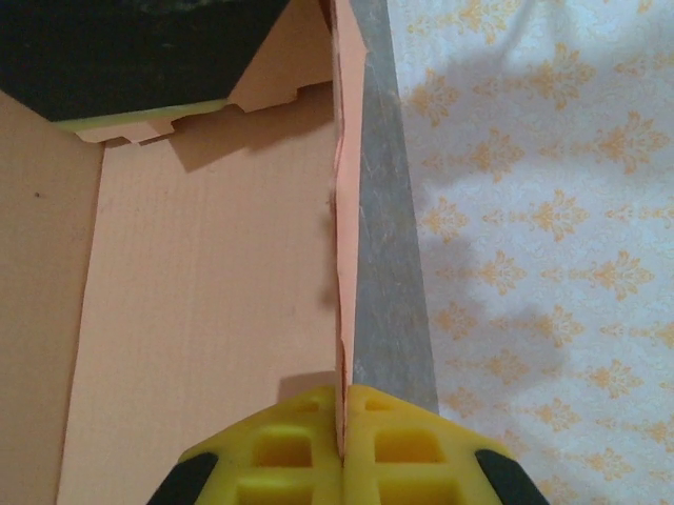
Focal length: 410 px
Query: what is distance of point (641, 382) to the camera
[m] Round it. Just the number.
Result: 0.48
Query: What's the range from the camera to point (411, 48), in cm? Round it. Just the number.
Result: 43
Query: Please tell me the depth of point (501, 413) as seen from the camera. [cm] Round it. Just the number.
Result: 59
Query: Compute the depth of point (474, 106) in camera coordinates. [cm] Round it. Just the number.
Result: 43
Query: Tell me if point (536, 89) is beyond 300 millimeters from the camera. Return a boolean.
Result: True
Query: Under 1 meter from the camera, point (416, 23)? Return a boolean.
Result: True
